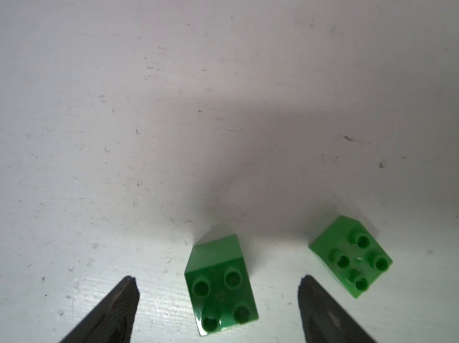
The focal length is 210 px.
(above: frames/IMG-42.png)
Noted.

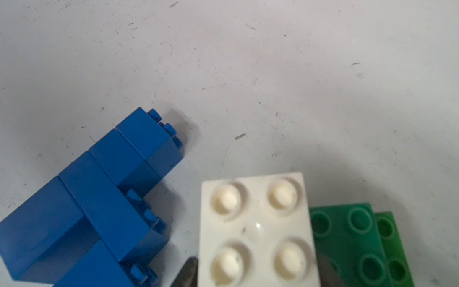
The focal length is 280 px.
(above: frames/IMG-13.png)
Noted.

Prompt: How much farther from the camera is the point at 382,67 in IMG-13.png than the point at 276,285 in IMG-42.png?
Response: 0.064 meters.

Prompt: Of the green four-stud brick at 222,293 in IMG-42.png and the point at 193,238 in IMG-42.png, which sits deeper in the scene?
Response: The point at 193,238 in IMG-42.png.

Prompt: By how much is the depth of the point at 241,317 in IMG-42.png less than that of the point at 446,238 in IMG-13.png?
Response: 0.049 meters.

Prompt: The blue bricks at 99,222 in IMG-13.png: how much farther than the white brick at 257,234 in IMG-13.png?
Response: Approx. 0.077 meters.

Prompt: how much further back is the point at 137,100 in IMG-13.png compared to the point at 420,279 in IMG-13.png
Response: Approx. 0.078 meters.

